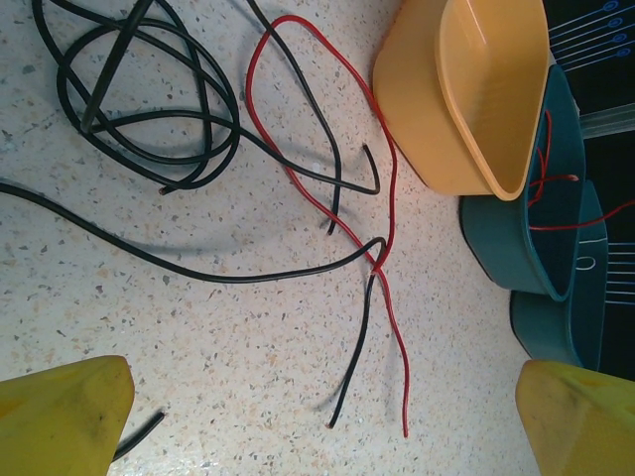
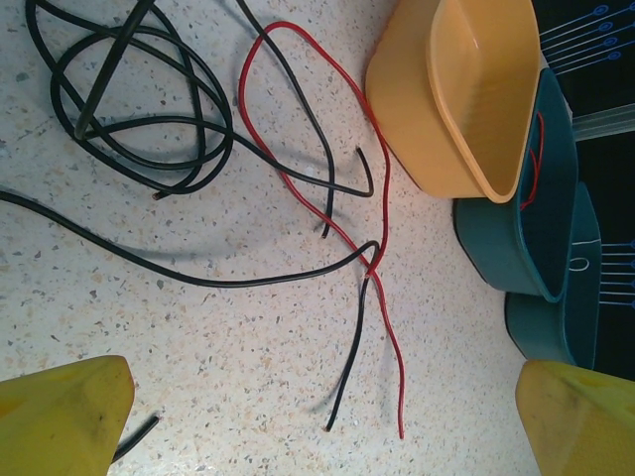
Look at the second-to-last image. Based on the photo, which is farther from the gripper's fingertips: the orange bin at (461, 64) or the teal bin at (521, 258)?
The orange bin
